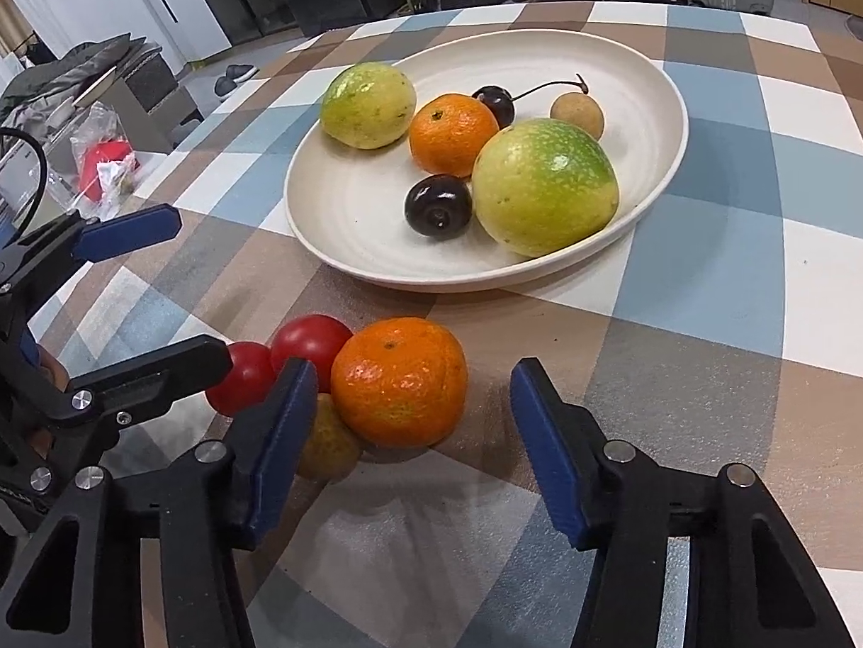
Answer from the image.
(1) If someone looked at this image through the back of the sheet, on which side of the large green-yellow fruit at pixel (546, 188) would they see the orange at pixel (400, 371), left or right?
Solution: Right
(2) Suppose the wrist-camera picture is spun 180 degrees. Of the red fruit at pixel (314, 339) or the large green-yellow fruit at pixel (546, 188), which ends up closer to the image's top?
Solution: The red fruit
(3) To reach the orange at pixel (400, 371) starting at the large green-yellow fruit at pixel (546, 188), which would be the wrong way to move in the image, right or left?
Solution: Right
